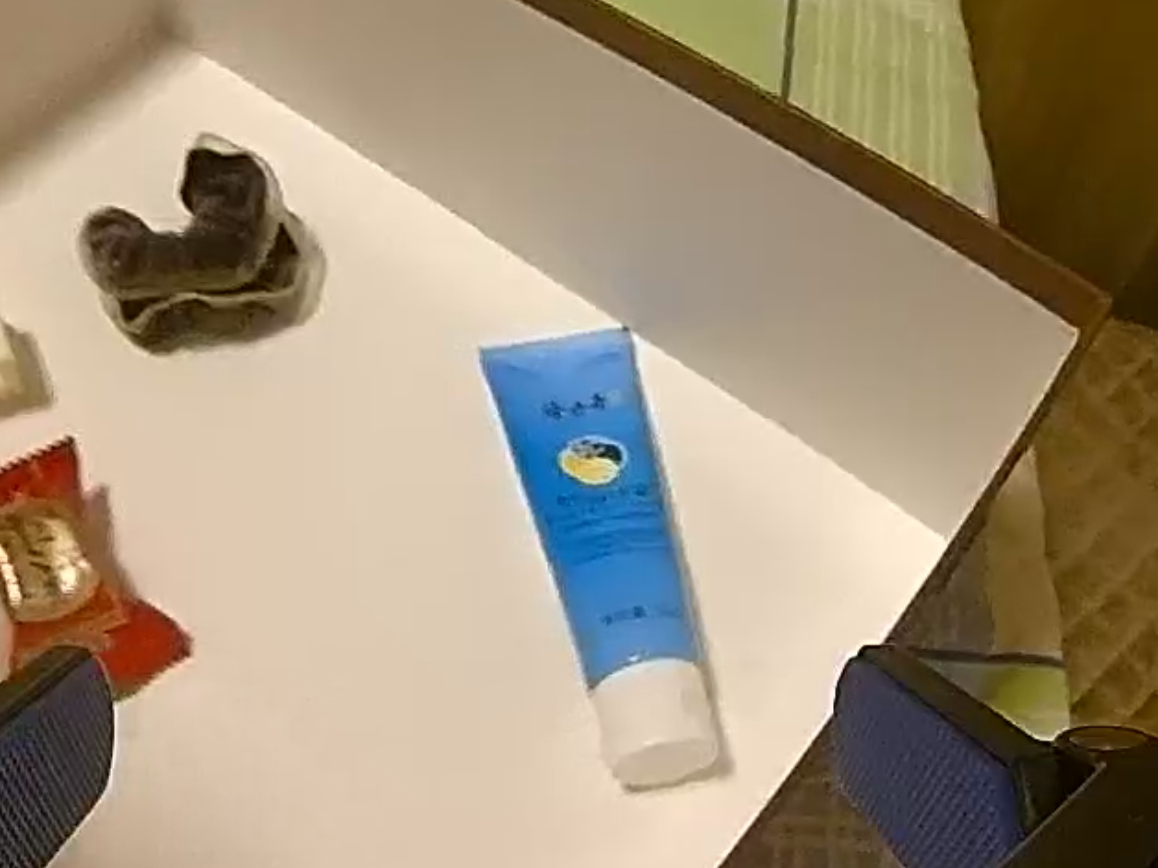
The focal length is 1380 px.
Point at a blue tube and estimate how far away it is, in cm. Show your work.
Location: (572, 410)
Endpoints: (551, 571), (675, 544)
Apparent span = sqrt((675 - 551)**2 + (571 - 544)**2) = 127 px
Physical span ~ 3.3 cm
Distance = focal length * physical span / apparent span = 1380 * 3.3 / 127 = 35.9 cm
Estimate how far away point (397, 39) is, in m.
0.402
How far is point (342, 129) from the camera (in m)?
0.458
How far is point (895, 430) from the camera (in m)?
0.359
